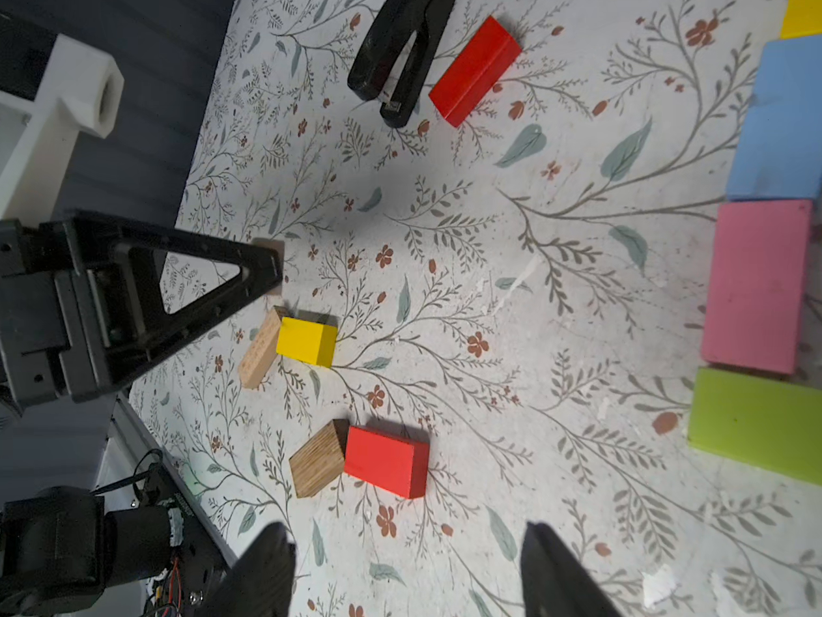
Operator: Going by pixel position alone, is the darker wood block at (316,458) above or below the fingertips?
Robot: The darker wood block at (316,458) appears above the fingertips in the image.
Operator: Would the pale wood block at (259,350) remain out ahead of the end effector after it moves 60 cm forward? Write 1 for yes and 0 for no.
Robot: 0
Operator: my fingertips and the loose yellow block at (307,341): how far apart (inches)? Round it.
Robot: 11 in, roughly.
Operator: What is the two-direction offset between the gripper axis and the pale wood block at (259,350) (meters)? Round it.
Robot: To center the pale wood block at (259,350) on the tool axis, the gripper moves 0.14 m to the left and 0.13 m down.
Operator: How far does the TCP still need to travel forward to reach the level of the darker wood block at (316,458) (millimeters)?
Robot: The darker wood block at (316,458) is 171 mm ahead.
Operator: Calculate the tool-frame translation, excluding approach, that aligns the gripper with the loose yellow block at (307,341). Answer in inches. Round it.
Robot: The sideways and vertical offset from the gripper's axis to the loose yellow block at (307,341) is 3 in to the left and 4 in down.
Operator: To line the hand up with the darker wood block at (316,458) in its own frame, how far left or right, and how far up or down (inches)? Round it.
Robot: To center the darker wood block at (316,458) on the tool axis, the gripper moves 3 in to the left and 6 in down.
